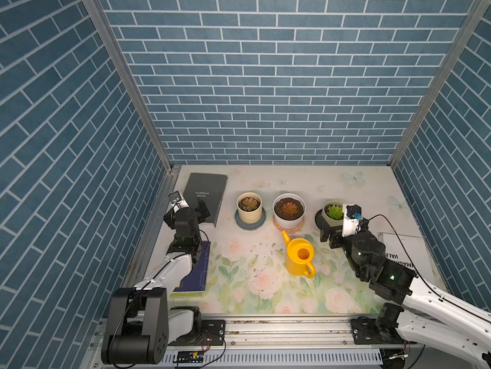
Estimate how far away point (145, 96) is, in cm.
97.9
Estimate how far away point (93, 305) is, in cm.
73.8
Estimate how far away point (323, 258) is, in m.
0.915
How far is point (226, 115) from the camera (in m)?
1.044
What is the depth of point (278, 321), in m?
0.783
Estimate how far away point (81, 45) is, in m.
0.697
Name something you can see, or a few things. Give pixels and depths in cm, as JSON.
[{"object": "red succulent", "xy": [290, 208], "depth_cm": 93.5}, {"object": "pink-green succulent", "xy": [247, 203], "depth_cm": 97.1}, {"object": "cream ribbed plant pot", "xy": [249, 204], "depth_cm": 96.9}, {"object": "grey-blue saucer", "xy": [249, 226], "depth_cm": 99.1}]
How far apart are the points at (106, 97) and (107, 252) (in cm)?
53.0
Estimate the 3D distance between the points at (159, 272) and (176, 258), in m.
0.076
